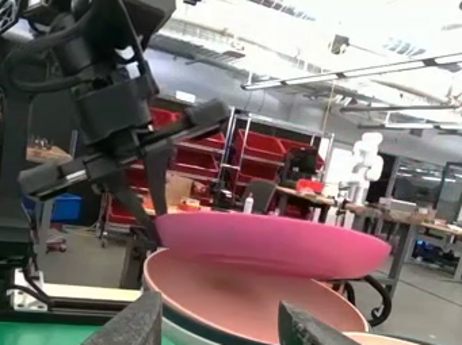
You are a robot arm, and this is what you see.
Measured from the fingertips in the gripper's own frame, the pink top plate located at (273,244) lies 5.8 cm right, 5.7 cm down and 18.0 cm forward.
